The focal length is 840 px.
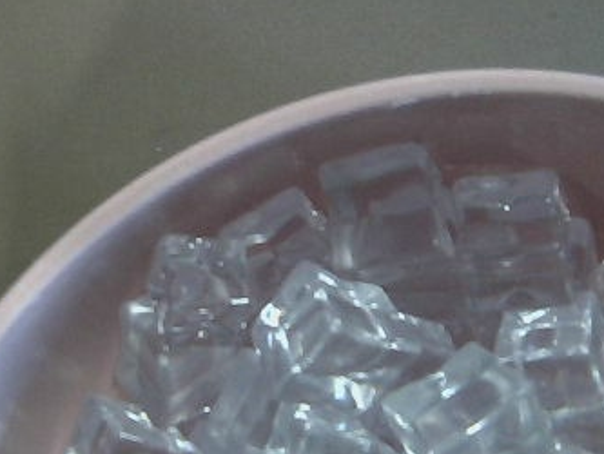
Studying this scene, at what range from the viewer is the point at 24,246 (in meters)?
0.22

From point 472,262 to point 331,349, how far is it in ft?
0.12

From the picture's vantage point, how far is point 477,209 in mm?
183

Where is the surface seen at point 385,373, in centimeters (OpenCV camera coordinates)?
(1.7, 2.9, 17.5)

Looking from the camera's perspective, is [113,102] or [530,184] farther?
[113,102]

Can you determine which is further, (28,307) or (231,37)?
(231,37)

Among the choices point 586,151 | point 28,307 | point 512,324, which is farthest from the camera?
point 512,324

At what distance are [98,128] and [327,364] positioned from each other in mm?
91

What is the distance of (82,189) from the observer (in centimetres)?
21.9

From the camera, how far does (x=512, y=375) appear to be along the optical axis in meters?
0.18

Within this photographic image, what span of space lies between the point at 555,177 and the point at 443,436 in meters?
0.06

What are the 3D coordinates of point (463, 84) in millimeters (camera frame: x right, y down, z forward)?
(24, -21, 126)

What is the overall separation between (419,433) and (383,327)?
0.070ft

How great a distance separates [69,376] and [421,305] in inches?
3.02

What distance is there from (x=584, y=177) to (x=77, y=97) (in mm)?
126

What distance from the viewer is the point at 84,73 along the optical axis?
0.21 meters

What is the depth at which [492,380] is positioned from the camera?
17.5 centimetres

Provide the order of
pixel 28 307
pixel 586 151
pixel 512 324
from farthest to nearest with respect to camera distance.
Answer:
pixel 512 324 > pixel 586 151 > pixel 28 307

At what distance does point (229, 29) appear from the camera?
0.22 meters

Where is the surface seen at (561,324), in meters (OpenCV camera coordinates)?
(0.054, 0.020, 0.181)

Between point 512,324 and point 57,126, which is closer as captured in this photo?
point 512,324

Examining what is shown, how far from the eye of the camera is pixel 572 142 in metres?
0.16

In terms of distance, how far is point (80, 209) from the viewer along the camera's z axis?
0.720ft
